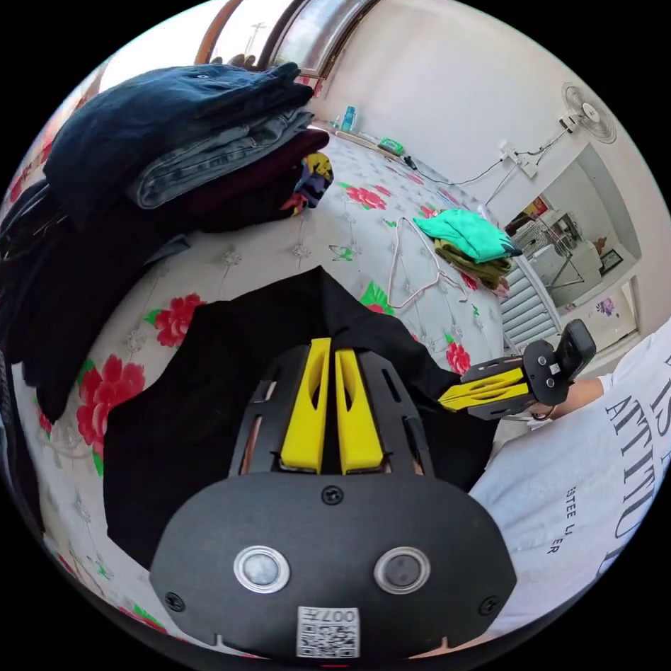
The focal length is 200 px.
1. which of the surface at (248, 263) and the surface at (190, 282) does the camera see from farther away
The surface at (248, 263) is more distant.
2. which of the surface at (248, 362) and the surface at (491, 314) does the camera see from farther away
The surface at (491, 314) is more distant.
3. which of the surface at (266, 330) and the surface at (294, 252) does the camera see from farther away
The surface at (294, 252) is more distant.
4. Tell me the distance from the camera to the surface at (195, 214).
That's 25.2 centimetres.
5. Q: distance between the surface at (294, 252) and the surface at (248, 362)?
Around 23.7 centimetres.
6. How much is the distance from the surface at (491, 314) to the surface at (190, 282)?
~83.4 centimetres
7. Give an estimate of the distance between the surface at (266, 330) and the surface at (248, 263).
Around 14.3 centimetres.
